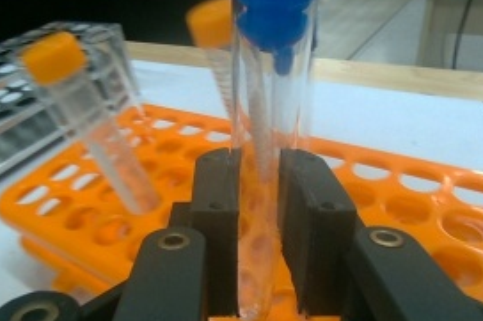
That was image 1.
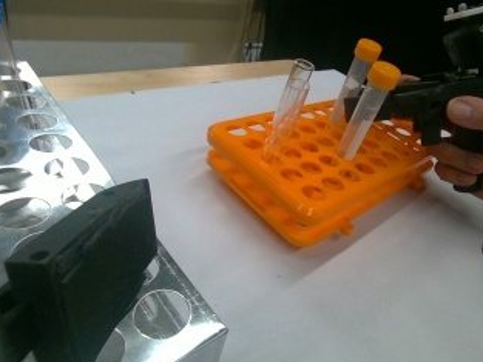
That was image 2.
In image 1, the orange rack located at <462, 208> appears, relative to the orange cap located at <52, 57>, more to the right.
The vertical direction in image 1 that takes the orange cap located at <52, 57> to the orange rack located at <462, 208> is down.
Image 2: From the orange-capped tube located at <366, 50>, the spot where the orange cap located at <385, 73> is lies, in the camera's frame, 0.000 metres to the right, 0.036 metres down and 0.050 metres back.
